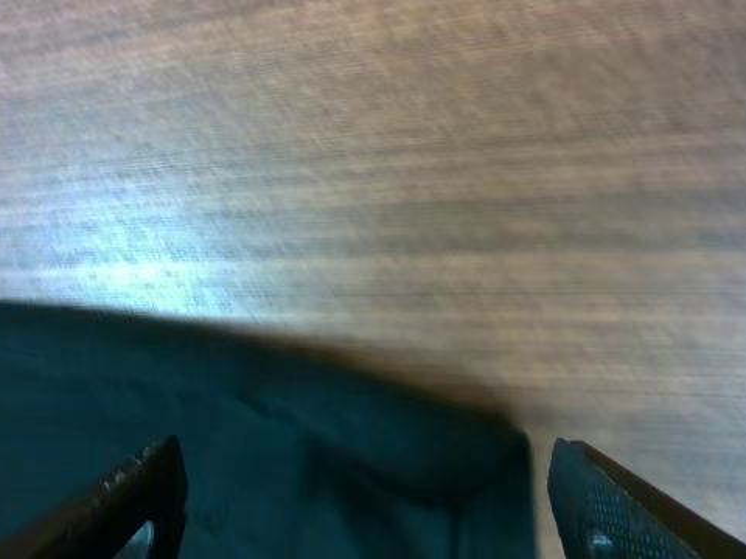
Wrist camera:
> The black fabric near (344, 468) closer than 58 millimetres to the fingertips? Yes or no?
Yes.
